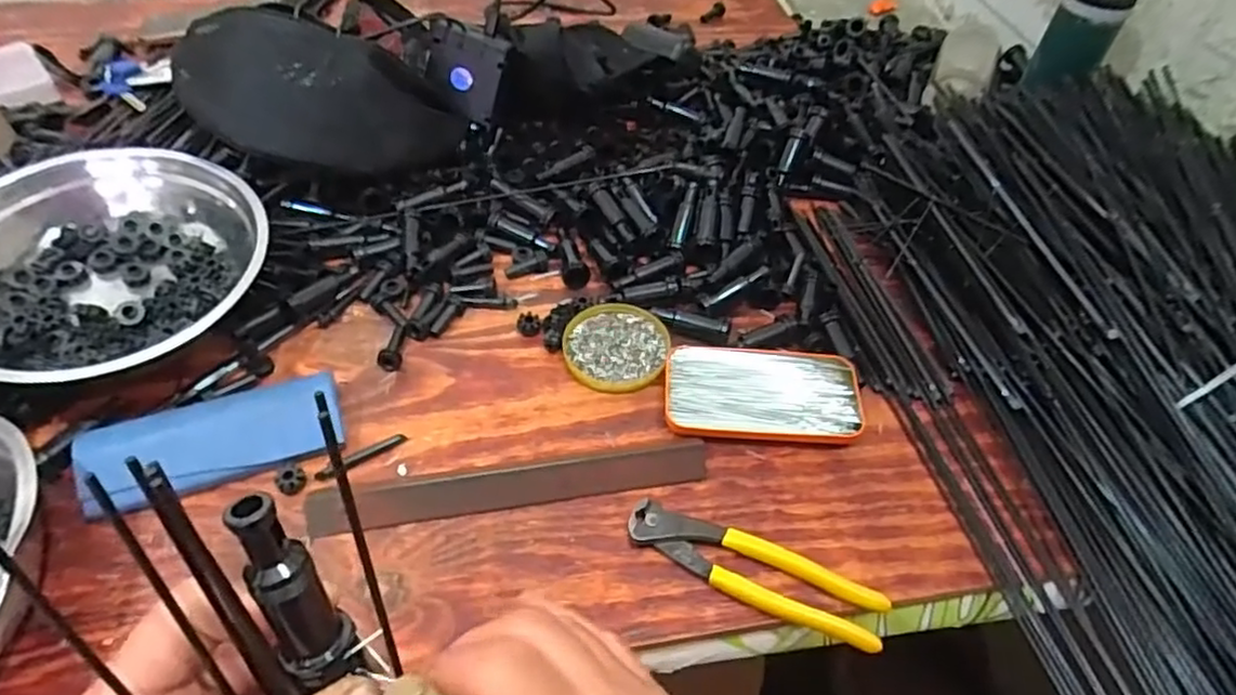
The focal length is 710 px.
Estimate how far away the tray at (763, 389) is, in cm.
53.6
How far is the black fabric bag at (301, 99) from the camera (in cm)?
61.2
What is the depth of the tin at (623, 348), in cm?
56.6
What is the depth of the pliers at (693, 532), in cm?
45.2
